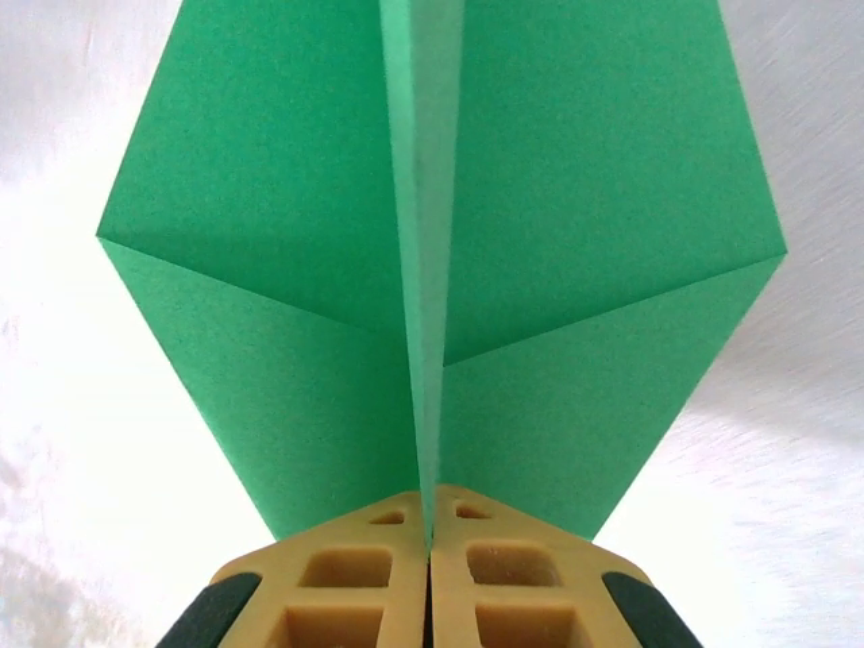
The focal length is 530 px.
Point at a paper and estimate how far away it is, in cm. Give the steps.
Pixel: (328, 235)
Edge pixels: (118, 268), (774, 268)
Span in the image = 774 − 118 = 656 px
Actual span ≈ 11.6 cm
Distance from the camera = focal length × actual span / span in the image = 530 × 11.6 / 656 = 9.4 cm
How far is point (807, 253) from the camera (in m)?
0.101
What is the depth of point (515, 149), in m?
0.089
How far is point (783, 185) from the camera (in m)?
0.100
